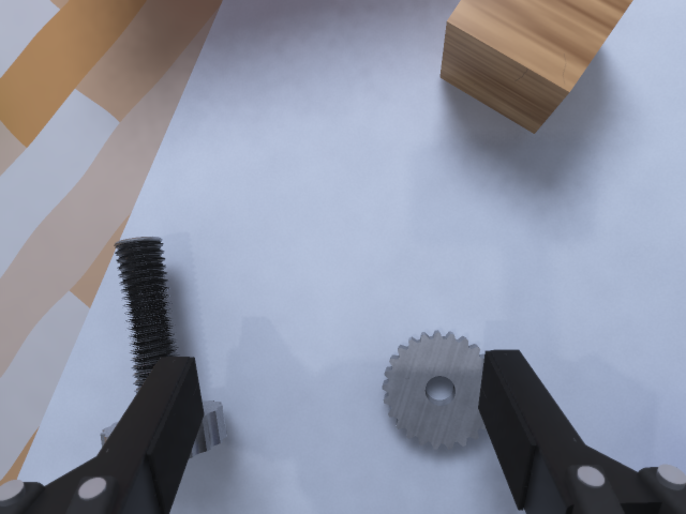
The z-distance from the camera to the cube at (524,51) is 129 millimeters.
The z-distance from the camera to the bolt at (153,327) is 158 millimeters.
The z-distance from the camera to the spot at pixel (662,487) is 88 millimeters.
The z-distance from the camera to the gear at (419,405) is 160 millimeters.
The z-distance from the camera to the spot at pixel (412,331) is 169 millimeters.
